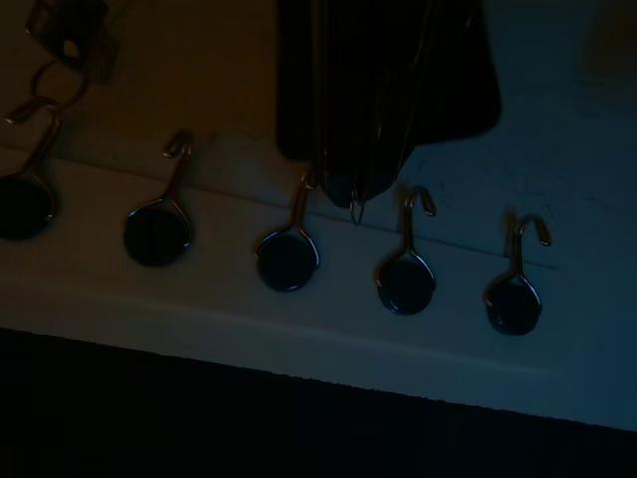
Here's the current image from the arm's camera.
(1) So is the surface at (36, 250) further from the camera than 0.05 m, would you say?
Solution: Yes
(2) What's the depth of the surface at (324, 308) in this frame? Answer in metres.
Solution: About 0.132 m
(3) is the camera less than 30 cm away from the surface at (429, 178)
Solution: Yes
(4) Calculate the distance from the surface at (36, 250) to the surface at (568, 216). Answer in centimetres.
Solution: About 19.0 cm
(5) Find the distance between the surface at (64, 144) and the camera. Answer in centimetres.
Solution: About 12.7 cm
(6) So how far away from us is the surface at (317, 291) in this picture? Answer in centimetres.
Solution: About 13.2 cm
